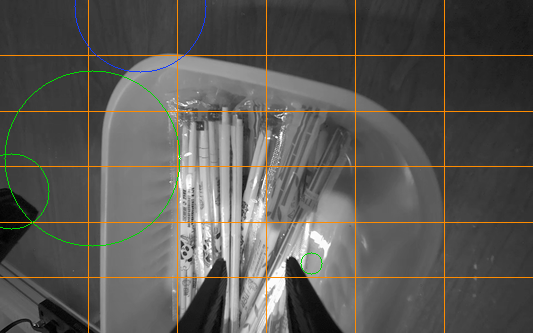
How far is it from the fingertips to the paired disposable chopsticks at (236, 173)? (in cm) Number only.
5.7
